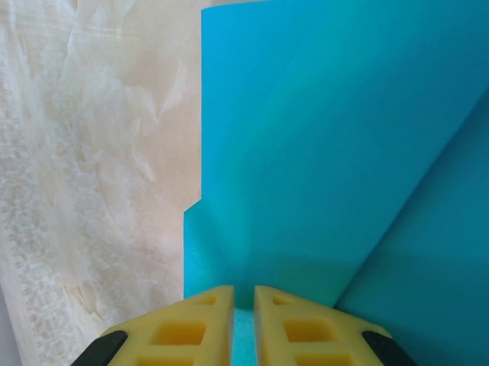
(1) gripper has to go right for the teal-blue paper @ (422, 285)? (yes/no)
Solution: yes
